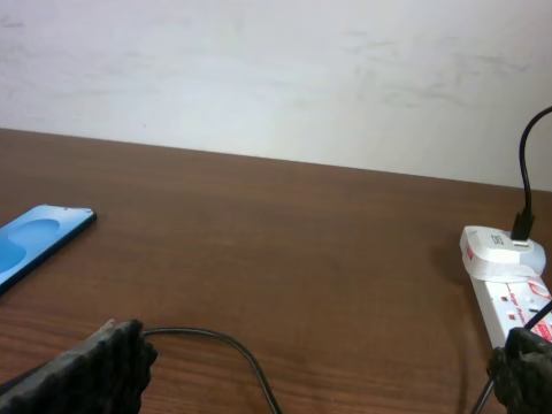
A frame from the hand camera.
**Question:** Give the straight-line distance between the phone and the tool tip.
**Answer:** Roughly 15.7 inches

